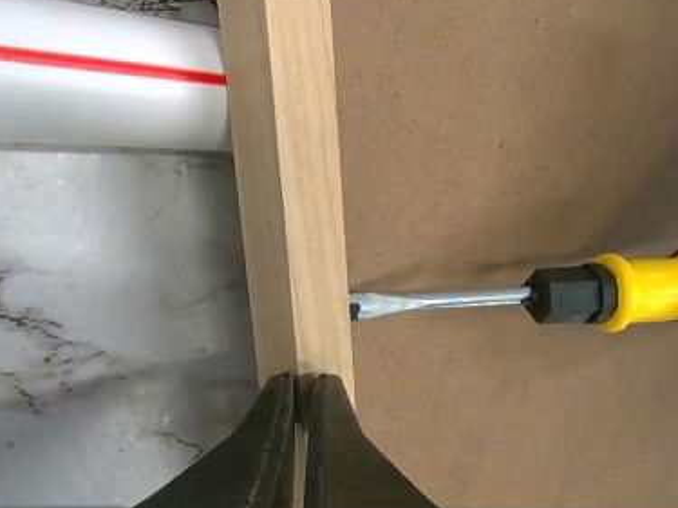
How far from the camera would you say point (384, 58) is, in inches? Roughly 6.3 inches.
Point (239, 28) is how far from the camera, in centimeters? Around 13.5 centimeters.
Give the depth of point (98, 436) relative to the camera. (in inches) 6.0 inches.
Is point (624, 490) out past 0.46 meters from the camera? no
